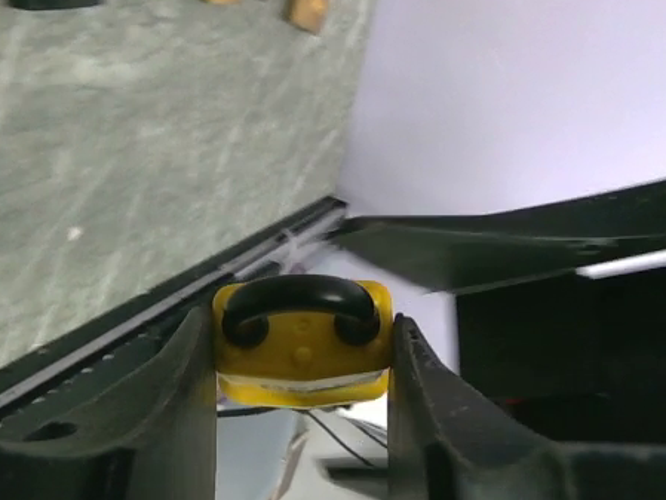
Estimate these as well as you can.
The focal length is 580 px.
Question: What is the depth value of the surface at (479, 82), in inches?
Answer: Roughly 26.6 in from the viewpoint.

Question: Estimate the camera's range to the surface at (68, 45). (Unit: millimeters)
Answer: Maybe 309 mm.

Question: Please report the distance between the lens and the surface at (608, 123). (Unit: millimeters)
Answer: Close to 633 mm.

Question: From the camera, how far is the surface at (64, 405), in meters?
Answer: Close to 0.411 m.

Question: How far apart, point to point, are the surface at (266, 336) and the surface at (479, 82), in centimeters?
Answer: Just about 61.4 cm.

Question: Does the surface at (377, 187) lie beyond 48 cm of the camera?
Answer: yes

